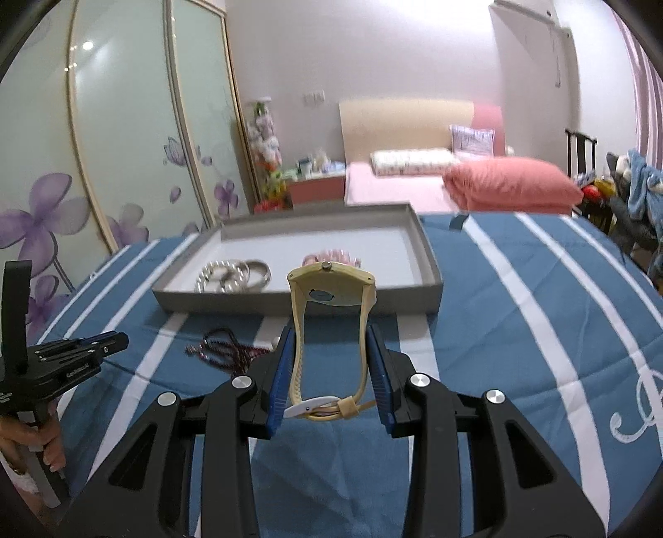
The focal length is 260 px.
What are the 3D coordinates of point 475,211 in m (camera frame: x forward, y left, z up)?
(1.021, -0.660, 0.261)

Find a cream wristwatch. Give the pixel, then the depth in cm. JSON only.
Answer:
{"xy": [330, 290], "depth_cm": 13.7}

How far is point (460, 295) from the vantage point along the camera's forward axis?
23.7cm

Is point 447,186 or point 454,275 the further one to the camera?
point 447,186

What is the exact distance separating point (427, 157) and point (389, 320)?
178.9 centimetres

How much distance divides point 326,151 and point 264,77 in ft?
2.975

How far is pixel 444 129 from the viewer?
69.29 inches

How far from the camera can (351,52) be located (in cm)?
154.7

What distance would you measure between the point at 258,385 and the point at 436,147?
2.263 metres

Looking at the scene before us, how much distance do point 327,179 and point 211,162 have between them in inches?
34.50

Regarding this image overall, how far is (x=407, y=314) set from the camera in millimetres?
227

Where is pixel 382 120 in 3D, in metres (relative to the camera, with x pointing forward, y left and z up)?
(1.812, -0.413, 1.209)

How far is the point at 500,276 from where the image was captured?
0.249 meters

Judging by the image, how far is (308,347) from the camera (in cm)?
21.2

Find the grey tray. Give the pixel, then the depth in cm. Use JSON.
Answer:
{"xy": [427, 248], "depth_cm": 26.6}

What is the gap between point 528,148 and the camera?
1.737m

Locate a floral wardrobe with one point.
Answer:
[104, 145]

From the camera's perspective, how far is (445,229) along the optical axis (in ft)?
1.178

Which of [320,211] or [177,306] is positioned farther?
[320,211]

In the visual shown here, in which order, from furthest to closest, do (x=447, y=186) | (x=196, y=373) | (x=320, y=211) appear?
(x=447, y=186) > (x=320, y=211) > (x=196, y=373)
